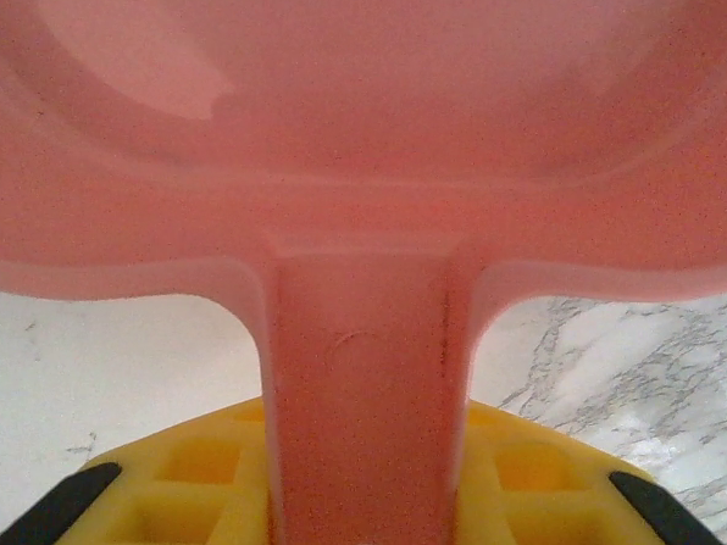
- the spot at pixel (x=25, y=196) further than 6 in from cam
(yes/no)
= no
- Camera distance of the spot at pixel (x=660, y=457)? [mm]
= 151
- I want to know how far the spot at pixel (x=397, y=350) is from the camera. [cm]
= 6
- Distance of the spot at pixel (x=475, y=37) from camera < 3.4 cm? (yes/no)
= no
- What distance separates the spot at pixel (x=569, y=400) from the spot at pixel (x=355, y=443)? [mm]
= 92
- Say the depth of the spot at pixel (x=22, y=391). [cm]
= 12
